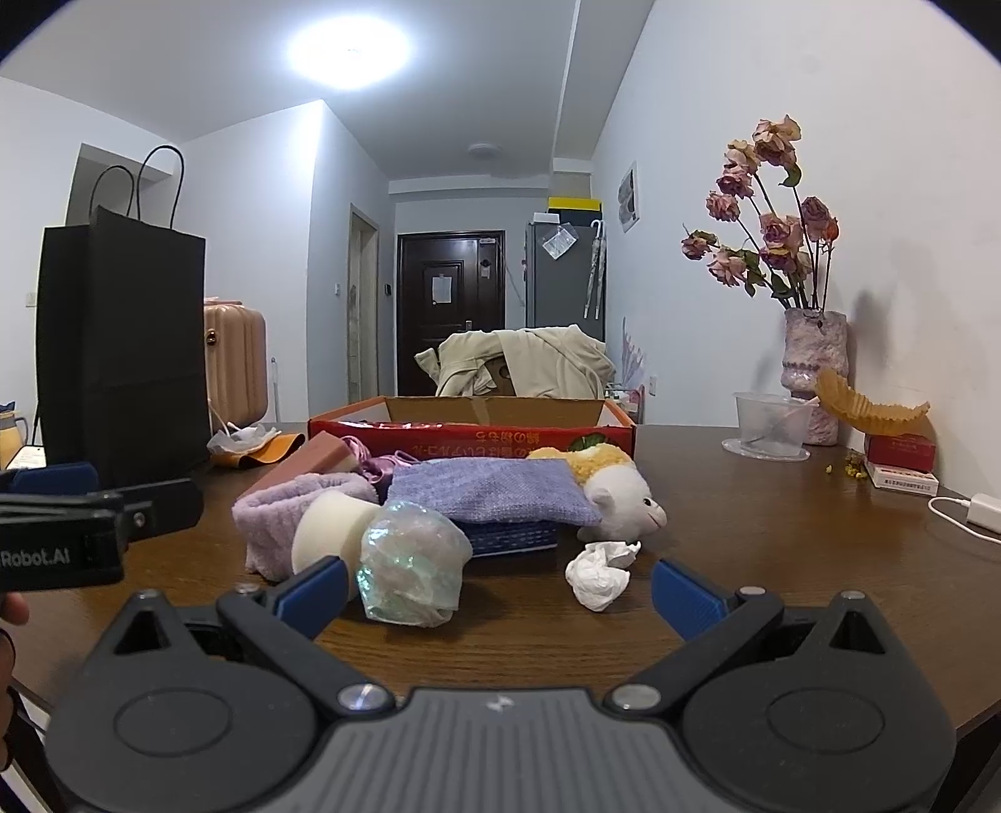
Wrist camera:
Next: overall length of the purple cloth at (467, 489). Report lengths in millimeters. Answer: Best guess, 129 millimeters.
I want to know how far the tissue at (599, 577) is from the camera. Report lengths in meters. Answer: 0.248 meters from the camera.
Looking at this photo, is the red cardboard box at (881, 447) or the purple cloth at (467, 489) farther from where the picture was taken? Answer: My answer is the red cardboard box.
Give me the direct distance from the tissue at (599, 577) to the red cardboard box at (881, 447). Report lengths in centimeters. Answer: Around 49.0 centimeters.
